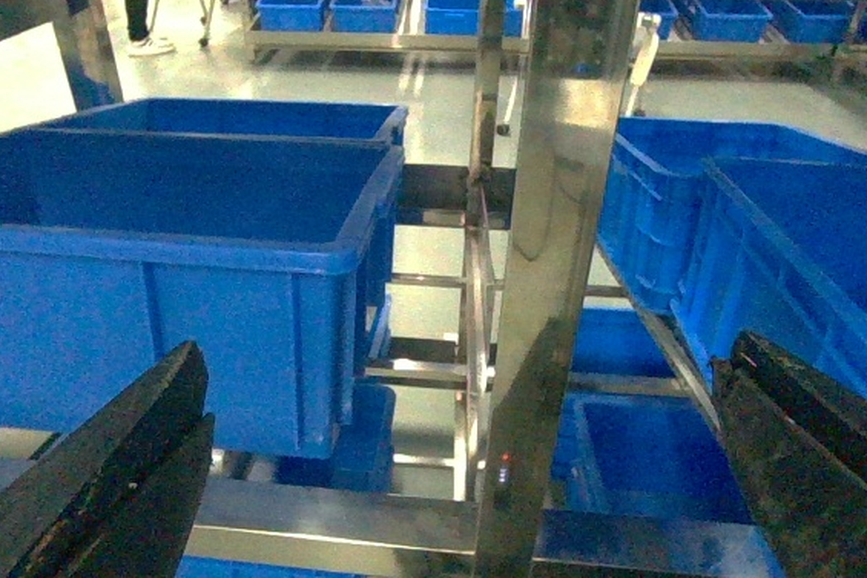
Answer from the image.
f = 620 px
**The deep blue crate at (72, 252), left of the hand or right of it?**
left

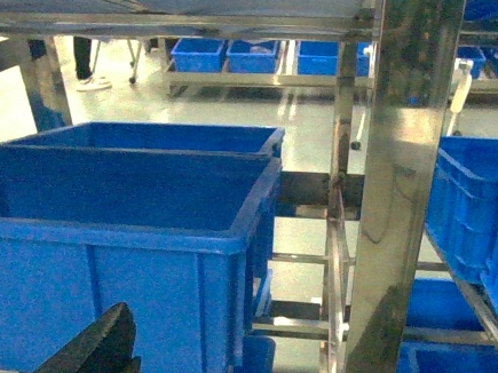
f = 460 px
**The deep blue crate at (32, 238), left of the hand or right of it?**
left

